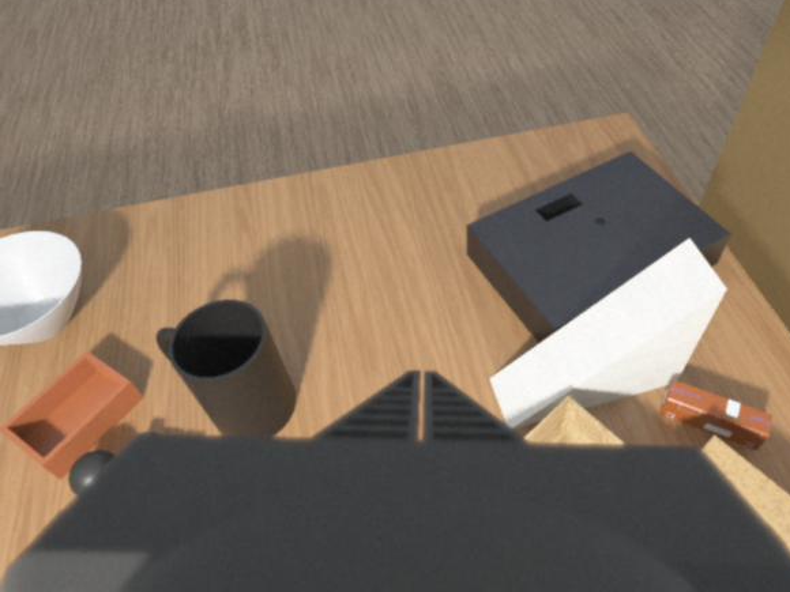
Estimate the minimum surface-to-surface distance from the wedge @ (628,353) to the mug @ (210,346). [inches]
~7 inches
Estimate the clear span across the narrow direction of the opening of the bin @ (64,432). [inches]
~2 inches
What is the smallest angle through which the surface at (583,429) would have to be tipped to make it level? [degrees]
~90°
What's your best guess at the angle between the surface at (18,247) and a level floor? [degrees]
~65°
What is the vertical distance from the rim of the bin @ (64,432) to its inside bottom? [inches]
~1 inch
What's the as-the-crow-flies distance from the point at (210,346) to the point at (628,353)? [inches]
~13 inches
